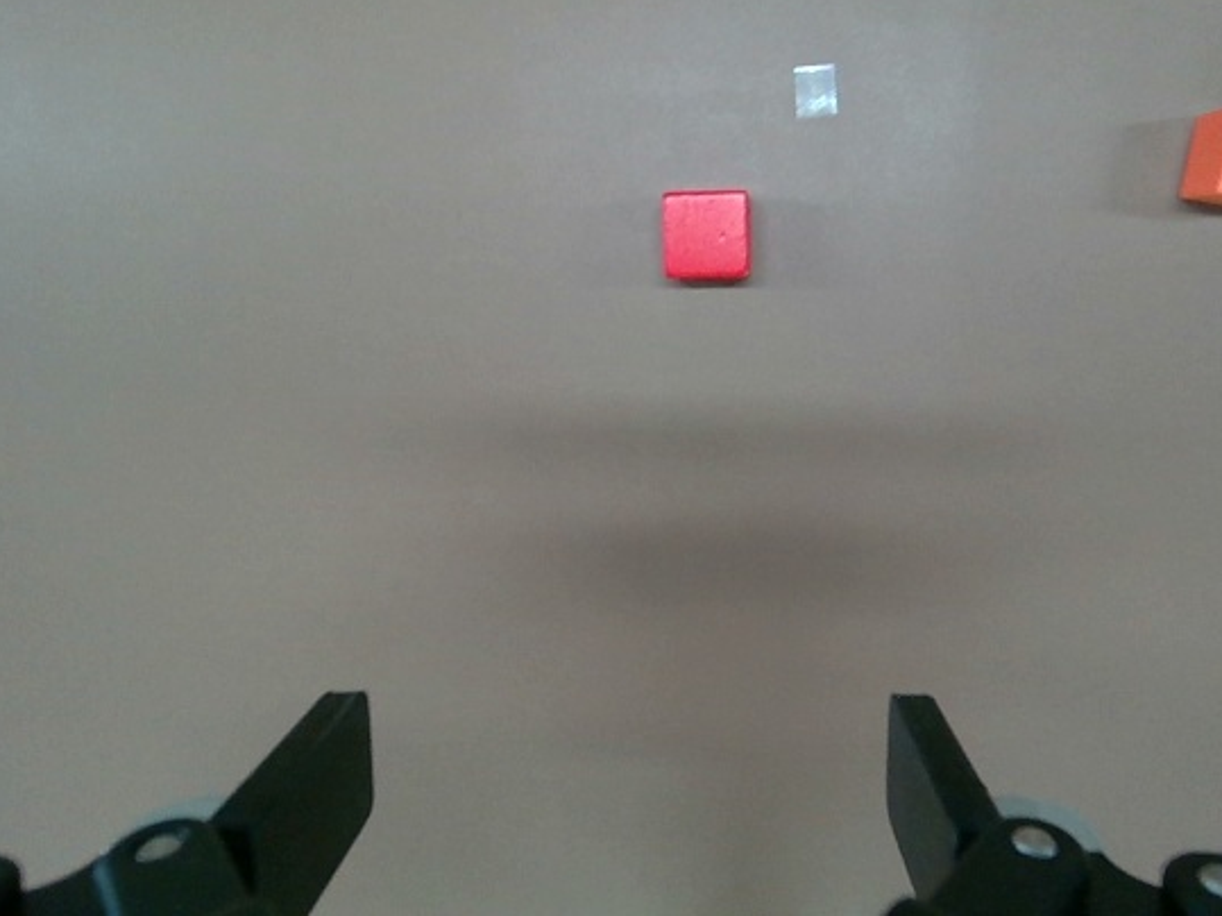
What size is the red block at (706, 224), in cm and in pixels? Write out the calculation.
Real span ≈ 4.9 cm
Edge pixels: (706, 191), (706, 280)
Span in pixels = 280 − 191 = 89 px
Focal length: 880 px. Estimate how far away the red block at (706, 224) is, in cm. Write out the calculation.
Depth = focal length × real span ÷ span in pixels = 880 × 4.9 ÷ 89 = 48.4 cm
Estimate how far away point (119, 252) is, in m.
0.58
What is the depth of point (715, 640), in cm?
59.0
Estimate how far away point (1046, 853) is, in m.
0.10
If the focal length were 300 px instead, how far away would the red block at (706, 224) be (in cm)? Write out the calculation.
Depth = focal length × real span ÷ span in pixels = 300 × 4.9 ÷ 89 = 16.5 cm
